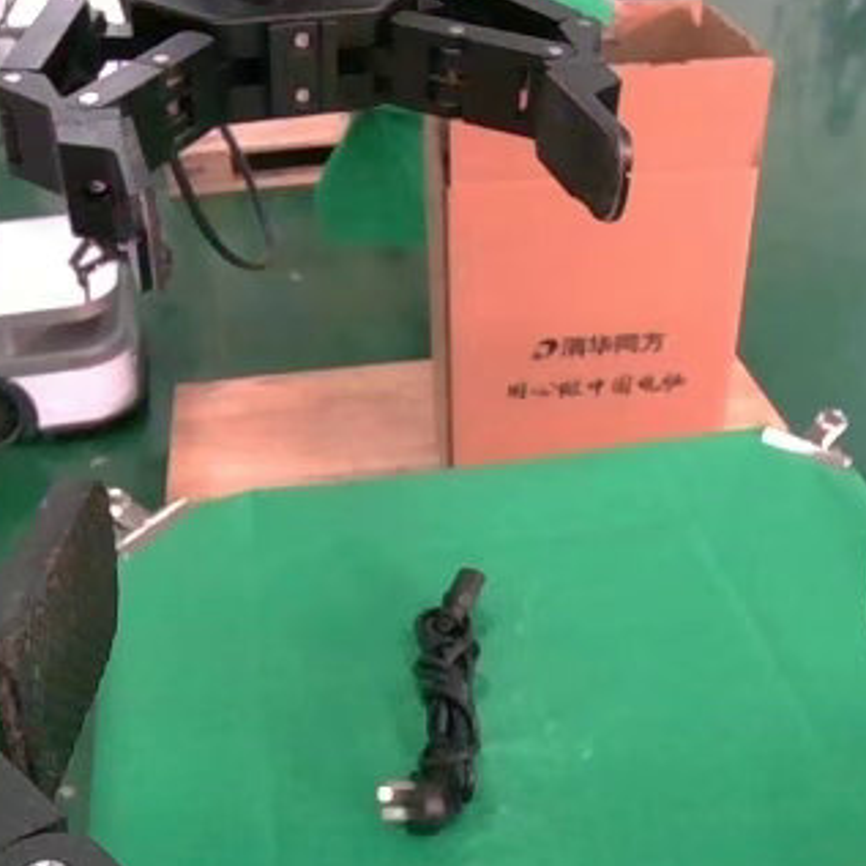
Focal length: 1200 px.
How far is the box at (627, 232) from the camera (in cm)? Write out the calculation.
Actual size: about 42.4 cm
Edges: (435, 232), (749, 232)
Apparent size = 749 - 435 = 314 px
Depth = focal length * actual size / apparent size = 1200 * 42.4 / 314 = 162.0 cm
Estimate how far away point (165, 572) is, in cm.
89.8
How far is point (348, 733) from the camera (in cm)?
75.3
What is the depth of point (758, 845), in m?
0.669
